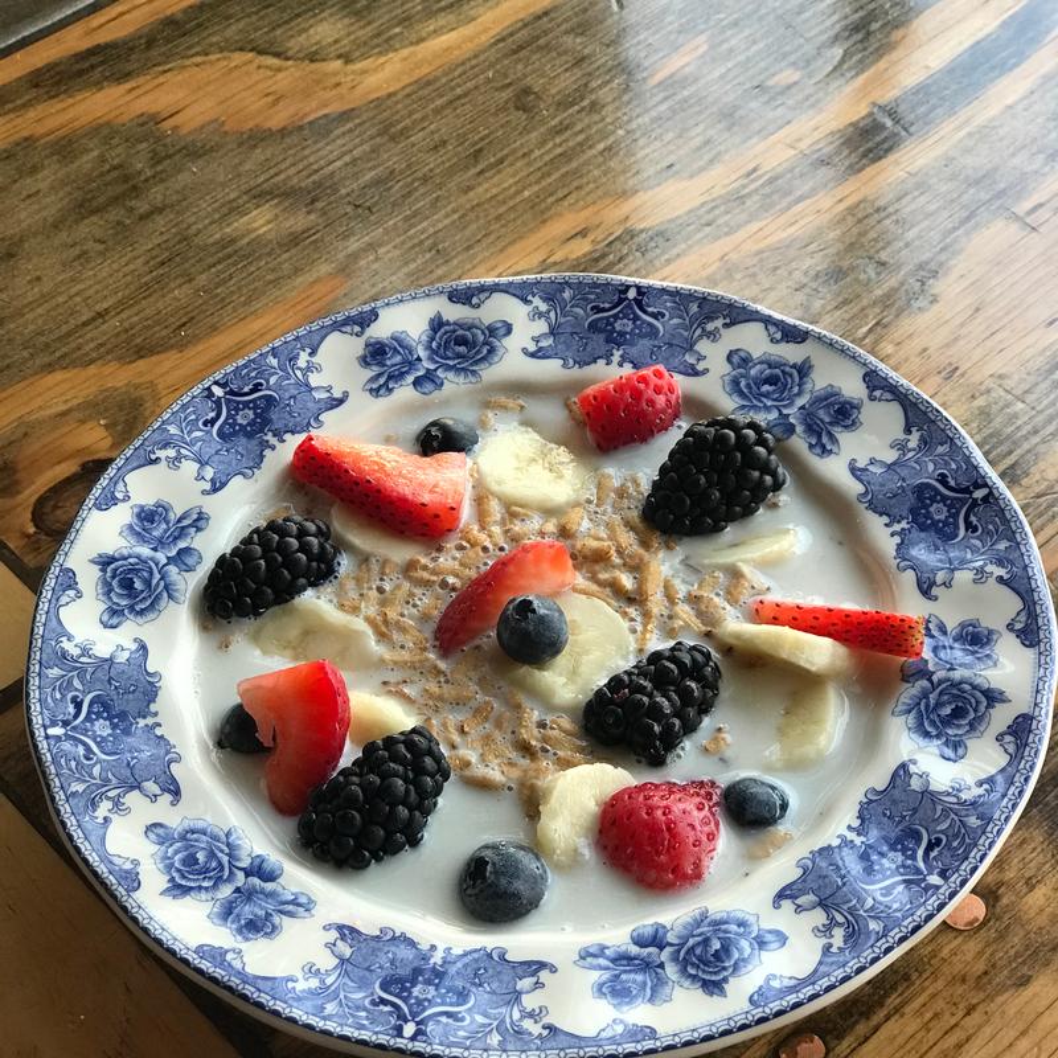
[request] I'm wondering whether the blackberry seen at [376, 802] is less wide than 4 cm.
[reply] Yes.
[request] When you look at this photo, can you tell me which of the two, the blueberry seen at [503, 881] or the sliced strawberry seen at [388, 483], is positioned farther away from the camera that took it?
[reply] sliced strawberry
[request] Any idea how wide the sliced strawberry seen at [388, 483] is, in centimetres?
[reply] 1.6
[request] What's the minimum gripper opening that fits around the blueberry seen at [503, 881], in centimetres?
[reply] 1.7
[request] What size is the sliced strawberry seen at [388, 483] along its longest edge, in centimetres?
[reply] 3.7
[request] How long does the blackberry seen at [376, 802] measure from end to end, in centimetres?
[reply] 3.1
